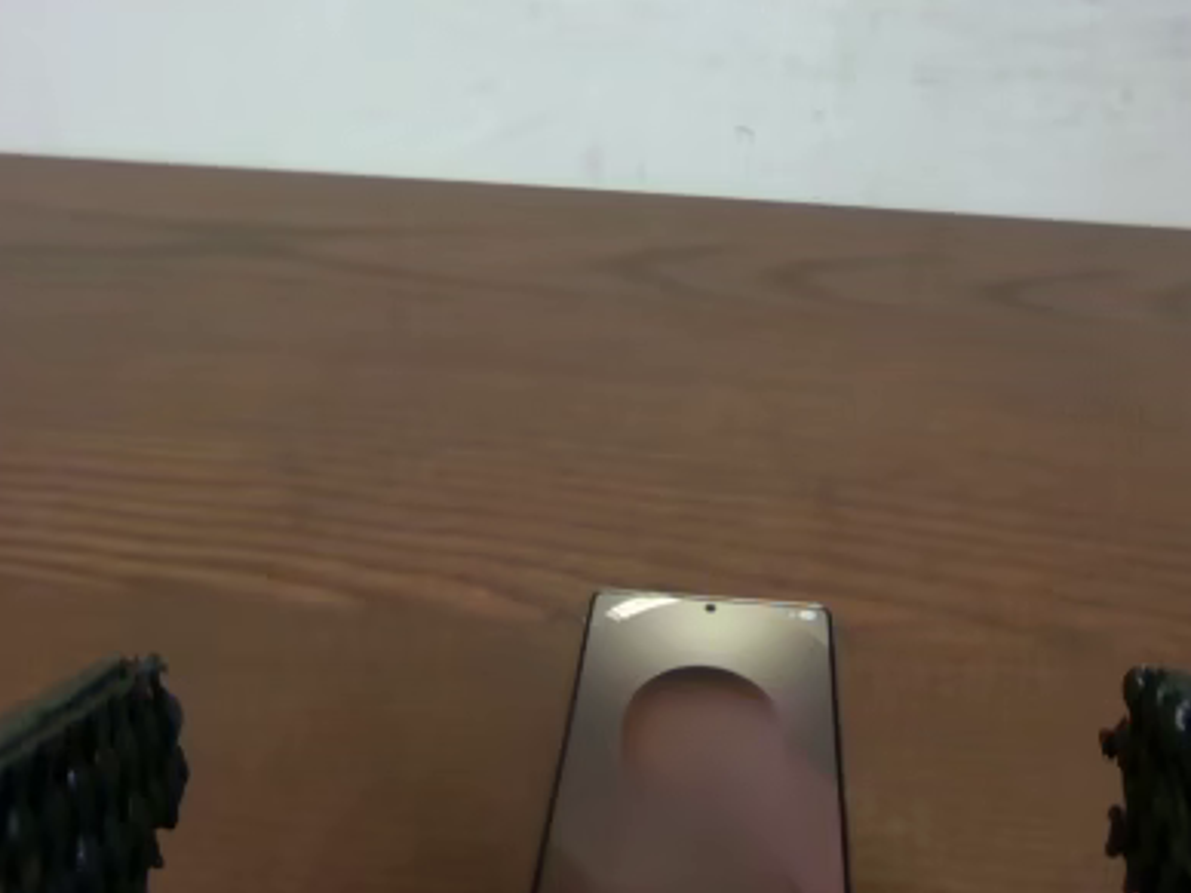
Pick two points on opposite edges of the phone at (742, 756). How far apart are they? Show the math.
Real size: about 7.7 cm
Endpoints: (563, 756), (839, 756)
Size in the image = 839 - 563 = 276 px
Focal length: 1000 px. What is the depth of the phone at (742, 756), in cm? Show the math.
Depth = focal length * real size / size in the image = 1000 * 7.7 / 276 = 27.9 cm
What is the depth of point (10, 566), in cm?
32.2
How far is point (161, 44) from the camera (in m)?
0.564
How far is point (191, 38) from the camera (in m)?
0.561
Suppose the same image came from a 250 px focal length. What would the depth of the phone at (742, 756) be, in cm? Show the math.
Depth = focal length * real size / size in the image = 250 * 7.7 / 276 = 7.0 cm
